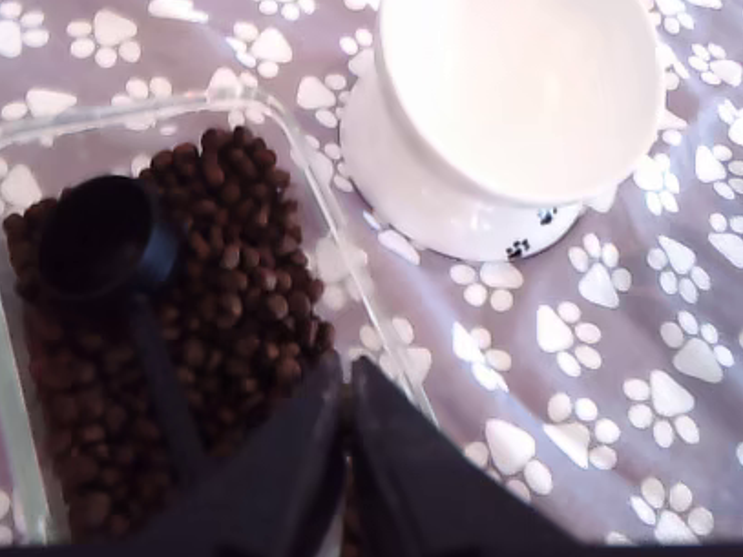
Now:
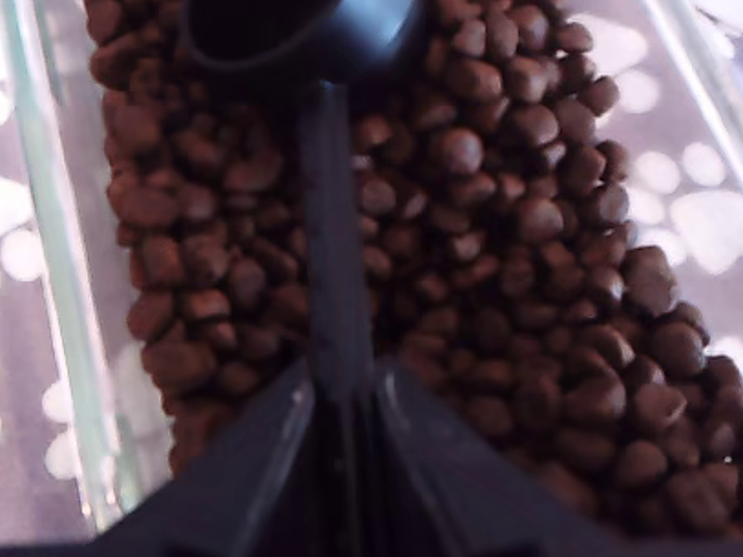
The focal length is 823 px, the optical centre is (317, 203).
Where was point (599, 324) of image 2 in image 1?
hidden
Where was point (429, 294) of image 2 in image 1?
[225, 420]
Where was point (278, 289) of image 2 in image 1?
[134, 422]
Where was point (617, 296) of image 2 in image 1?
hidden
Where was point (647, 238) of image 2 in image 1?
hidden
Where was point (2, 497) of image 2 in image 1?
out of view
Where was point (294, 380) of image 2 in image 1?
on the gripper
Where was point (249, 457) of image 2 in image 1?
on the gripper
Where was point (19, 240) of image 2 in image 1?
out of view
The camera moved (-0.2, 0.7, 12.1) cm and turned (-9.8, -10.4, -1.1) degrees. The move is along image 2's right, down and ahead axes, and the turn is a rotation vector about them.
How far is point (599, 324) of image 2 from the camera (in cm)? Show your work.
Same point in image 1: hidden, so can't triangulate
Depth ≈ 14.9 cm
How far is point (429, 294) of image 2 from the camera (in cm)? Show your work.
Same point in image 1: (225, 420)
Lens distortion: small
Without the rotation = (225, 420) rotated by (9.8, 10.4, 1.1) degrees = (373, 273)
Parallax in x = 373 - 429 = -56 px
Pixels from centre = 373 - 317 = 56 px
Depth = (focal length * move right - pixels from centre * move ahead) / parallax = (823 * (-0.2) - 56 * 12.1) / (-56) = (-164.6 - 677.6) / (-56) = -842.2 / (-56) = 15.0 cm
